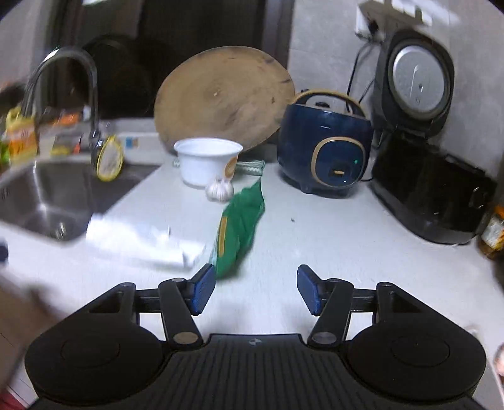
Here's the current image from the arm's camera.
Between the garlic bulb and the round wooden board, the one lying at greater depth is the round wooden board.
Relative to the camera, the dark blue rice cooker sits at a depth of 0.42 m.
The vector from the garlic bulb at pixel column 221, row 191 to the round wooden board at pixel column 233, row 93 has a length of 0.31 m.
The real width of the garlic bulb is roughly 0.05 m.
